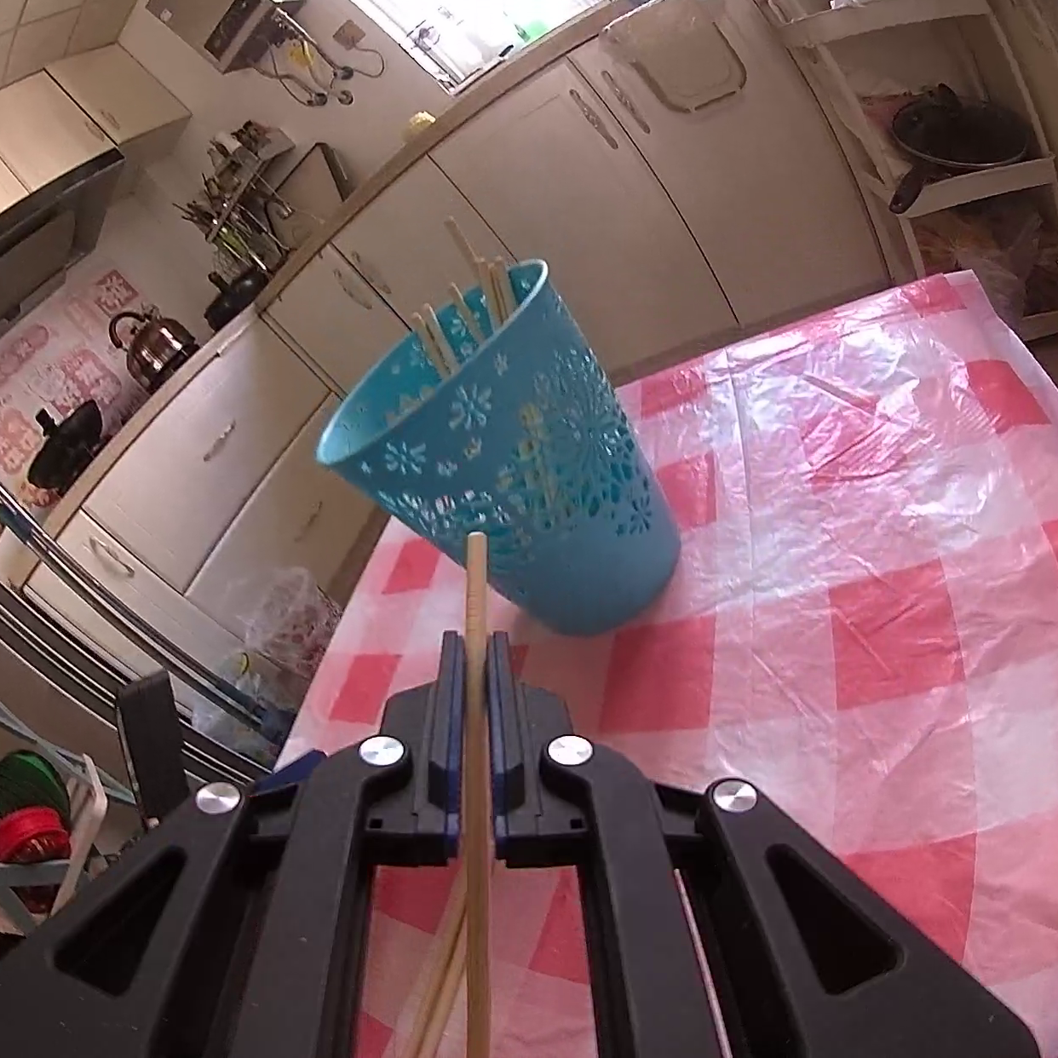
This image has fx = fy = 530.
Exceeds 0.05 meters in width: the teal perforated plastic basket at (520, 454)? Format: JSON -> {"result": true}
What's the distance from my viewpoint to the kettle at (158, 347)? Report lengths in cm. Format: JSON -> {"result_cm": 135.4}
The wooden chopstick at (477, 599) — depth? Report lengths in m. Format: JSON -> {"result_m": 0.141}
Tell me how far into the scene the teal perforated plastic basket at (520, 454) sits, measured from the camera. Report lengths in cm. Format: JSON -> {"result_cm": 19.5}
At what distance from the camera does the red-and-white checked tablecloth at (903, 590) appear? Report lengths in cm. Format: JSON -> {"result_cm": 16.1}
